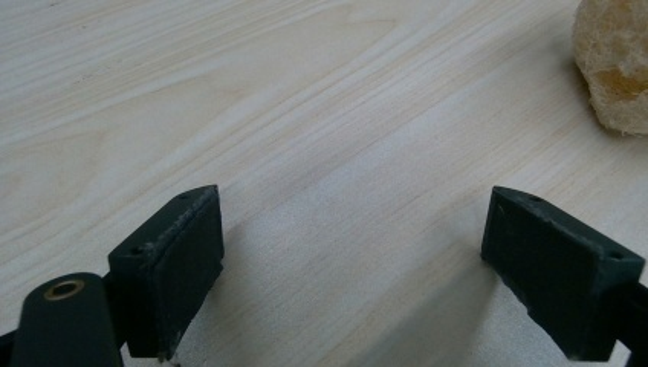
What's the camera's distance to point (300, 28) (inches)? 6.1 inches
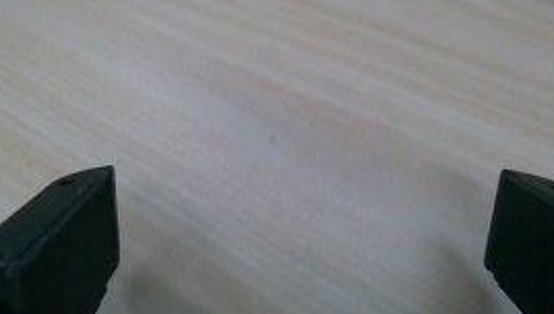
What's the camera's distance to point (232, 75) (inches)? 5.2 inches
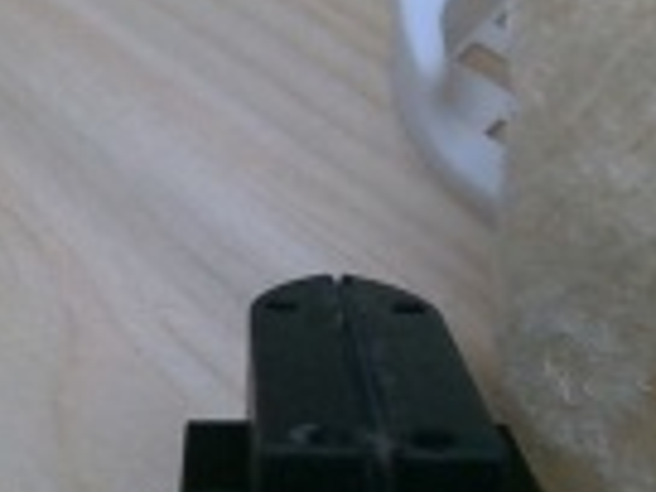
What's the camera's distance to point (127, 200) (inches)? 5.7 inches
